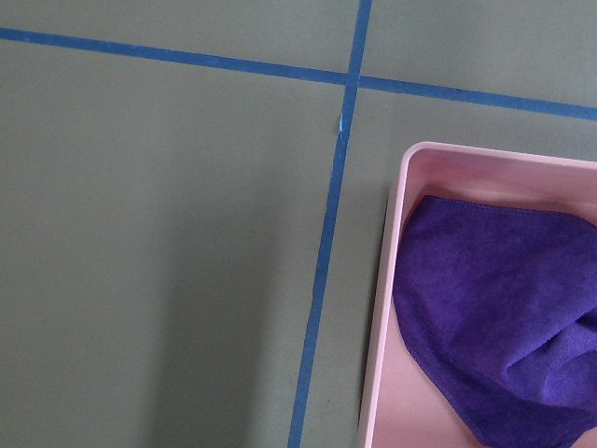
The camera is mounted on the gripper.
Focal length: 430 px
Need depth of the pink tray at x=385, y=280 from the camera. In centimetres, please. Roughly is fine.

Close to 26 cm.

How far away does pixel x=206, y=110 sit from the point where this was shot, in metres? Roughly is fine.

Depth: 0.37 m.

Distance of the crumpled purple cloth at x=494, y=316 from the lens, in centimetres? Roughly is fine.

The crumpled purple cloth at x=494, y=316 sits about 31 cm away.

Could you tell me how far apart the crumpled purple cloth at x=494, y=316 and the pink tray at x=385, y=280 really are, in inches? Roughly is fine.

Estimated: 4 in.

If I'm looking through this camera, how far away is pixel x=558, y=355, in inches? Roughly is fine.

12 in, roughly.

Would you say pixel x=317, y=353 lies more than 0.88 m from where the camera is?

No

